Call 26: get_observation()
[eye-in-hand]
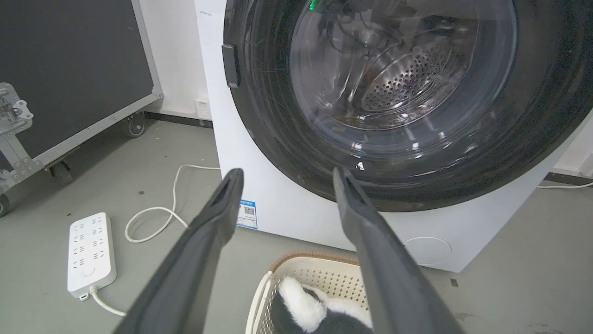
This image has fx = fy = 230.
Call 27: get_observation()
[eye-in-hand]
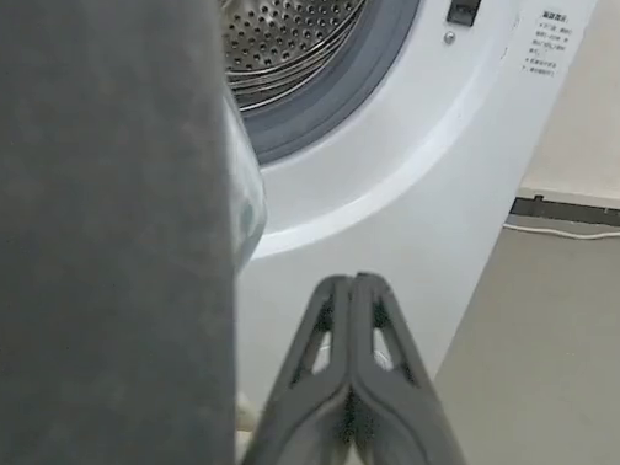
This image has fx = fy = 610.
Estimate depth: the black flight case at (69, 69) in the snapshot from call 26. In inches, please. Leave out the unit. 26.8
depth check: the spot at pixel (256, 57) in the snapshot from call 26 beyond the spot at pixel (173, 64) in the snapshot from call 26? nope
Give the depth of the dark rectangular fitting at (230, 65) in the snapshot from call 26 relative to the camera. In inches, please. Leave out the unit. 13.2
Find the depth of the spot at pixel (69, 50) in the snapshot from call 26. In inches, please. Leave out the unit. 26.2
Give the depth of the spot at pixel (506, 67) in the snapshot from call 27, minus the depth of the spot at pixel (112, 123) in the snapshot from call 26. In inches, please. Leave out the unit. -16.4
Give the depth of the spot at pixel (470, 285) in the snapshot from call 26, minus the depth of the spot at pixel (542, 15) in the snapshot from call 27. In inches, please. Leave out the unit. 4.7
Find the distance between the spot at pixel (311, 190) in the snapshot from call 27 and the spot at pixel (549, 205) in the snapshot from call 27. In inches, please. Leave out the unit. 32.4
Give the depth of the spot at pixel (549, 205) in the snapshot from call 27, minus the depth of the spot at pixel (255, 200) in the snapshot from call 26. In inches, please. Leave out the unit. 25.2
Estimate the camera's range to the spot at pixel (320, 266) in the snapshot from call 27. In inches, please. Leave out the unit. 21.2
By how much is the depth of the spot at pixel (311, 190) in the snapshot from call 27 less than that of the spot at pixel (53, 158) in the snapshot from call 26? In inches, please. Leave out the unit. 6.1
